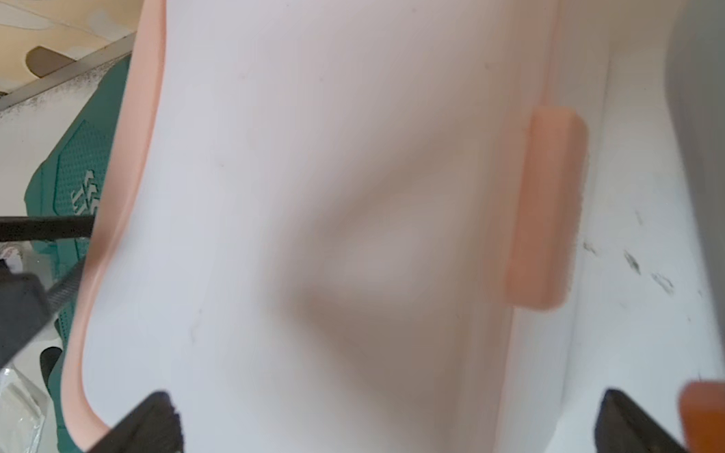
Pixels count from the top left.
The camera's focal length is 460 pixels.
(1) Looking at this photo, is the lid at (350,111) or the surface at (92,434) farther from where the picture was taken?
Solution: the surface at (92,434)
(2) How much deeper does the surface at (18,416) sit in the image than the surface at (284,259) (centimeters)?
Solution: approx. 38.5 centimeters
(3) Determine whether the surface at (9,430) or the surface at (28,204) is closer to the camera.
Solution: the surface at (28,204)
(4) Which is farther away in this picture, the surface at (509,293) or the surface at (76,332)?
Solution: the surface at (76,332)
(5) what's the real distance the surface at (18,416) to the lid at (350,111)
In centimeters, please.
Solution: approx. 56.5 centimeters
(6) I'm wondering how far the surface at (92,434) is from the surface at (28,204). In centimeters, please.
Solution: approx. 36.0 centimeters
